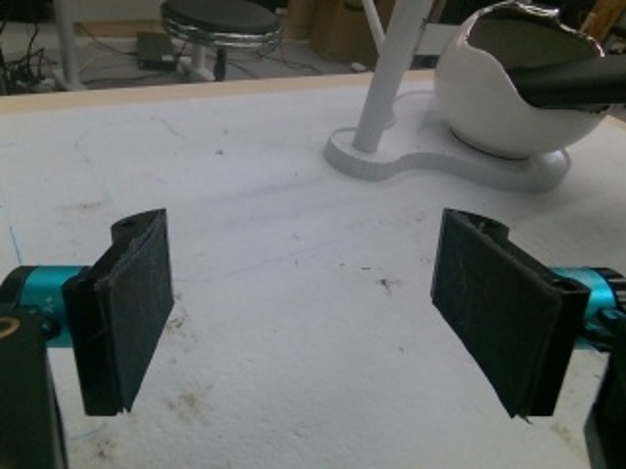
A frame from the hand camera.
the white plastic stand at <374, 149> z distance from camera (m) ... 0.328
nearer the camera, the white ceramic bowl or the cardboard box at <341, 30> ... white ceramic bowl
